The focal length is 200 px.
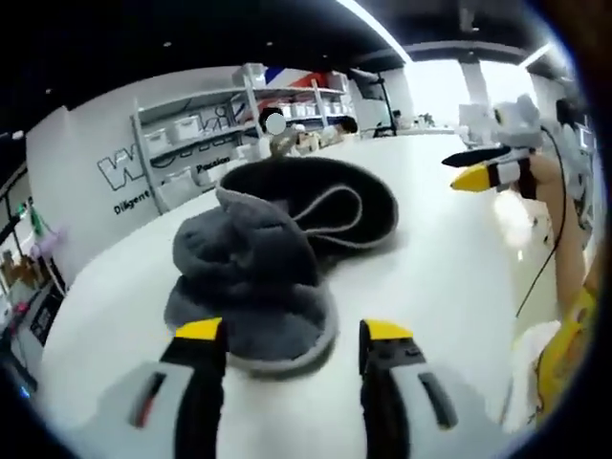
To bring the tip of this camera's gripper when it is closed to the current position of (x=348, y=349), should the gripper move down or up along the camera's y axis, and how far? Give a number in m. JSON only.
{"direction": "down", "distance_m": 0.030}

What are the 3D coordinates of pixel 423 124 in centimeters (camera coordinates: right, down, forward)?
(207.0, -180.0, 264.6)

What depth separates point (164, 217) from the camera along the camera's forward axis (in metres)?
0.787

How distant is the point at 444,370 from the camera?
0.246ft

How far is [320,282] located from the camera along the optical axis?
17.4 cm

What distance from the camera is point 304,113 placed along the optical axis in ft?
10.018

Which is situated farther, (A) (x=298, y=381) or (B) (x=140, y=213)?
(B) (x=140, y=213)

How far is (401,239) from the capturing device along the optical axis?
209mm

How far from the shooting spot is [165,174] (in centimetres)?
210.2

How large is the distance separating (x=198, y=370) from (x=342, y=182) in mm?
193

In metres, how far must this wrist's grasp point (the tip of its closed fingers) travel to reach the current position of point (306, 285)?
0.036

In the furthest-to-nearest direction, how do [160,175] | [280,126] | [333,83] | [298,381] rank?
[333,83] > [160,175] > [280,126] > [298,381]

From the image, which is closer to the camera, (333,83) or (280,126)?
(280,126)

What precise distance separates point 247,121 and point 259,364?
11.006 ft

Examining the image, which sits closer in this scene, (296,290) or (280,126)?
(296,290)

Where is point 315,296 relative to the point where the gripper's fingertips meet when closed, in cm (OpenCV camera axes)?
(1.2, 0.0, 2.3)

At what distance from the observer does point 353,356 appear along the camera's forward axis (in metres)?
0.109

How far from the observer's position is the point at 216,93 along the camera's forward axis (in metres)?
1.910

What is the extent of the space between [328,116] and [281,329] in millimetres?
4258

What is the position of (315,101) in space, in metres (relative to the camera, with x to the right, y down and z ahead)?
(0.282, -2.812, 3.782)

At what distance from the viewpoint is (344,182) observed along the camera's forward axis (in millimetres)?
197

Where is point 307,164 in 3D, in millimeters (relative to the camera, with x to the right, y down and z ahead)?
(5, -65, 195)

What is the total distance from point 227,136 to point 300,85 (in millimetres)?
2438

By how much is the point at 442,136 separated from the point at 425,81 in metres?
5.075

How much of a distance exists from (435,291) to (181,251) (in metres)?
0.239

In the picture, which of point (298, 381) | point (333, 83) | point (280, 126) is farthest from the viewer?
point (333, 83)

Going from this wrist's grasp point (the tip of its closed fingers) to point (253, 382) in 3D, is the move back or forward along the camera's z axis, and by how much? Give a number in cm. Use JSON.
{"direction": "back", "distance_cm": 2.0}
